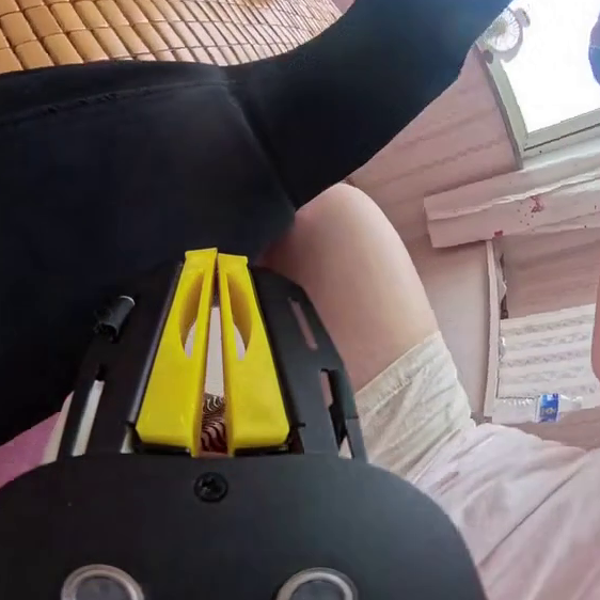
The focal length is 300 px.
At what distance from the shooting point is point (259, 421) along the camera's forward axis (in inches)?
2.72

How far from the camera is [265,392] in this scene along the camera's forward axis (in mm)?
75

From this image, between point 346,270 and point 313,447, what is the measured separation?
29.8 centimetres

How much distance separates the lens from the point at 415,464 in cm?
25.9

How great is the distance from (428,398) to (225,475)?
0.283m

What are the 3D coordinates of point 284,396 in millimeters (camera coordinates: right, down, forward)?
(-3, 24, 75)

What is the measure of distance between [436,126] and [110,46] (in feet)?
5.124

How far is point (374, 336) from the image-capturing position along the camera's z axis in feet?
1.032

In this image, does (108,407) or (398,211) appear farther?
(398,211)

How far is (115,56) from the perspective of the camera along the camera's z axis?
0.170 metres

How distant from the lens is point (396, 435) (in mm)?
271

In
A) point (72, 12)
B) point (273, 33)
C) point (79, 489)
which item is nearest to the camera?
point (79, 489)

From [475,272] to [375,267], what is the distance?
1.320m

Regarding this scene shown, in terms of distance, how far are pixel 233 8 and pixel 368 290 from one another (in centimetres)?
44.6

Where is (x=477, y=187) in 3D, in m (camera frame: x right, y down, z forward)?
(0.900, -0.497, 1.307)

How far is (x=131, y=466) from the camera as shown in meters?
0.048

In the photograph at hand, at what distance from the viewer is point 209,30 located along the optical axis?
26.1 cm

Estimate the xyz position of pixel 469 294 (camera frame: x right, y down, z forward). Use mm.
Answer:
(827, -3, 1383)

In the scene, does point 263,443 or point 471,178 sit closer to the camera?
point 263,443

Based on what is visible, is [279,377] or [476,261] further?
[476,261]

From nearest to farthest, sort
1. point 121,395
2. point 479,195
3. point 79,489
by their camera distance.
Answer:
point 79,489 < point 121,395 < point 479,195

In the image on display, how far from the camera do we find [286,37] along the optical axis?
397 millimetres

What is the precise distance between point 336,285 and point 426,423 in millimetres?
174
